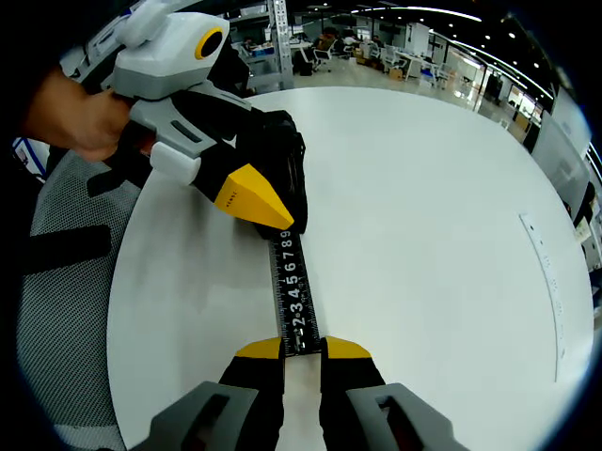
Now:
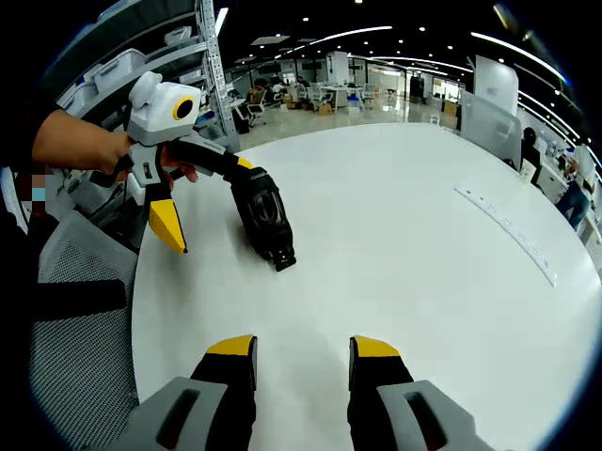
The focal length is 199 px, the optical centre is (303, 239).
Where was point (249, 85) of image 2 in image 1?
[320, 32]
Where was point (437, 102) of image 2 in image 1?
[510, 110]
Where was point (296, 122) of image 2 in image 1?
[363, 78]
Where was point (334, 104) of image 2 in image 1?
[406, 72]
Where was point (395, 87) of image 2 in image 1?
[472, 78]
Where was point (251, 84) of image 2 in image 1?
[322, 30]
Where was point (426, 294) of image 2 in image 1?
[440, 355]
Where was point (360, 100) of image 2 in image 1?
[434, 76]
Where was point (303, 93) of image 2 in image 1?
[375, 52]
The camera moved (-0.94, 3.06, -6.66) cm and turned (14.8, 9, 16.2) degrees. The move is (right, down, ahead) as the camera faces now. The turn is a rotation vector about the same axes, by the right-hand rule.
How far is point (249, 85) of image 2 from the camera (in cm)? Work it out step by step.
In image 1: (320, 32)
Lens distortion: too large to triangulate
Estimated depth ≈ 413.9 cm
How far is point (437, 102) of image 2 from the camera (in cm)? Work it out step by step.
In image 1: (510, 110)
Lens distortion: too large to triangulate
Estimated depth ≈ 344.3 cm
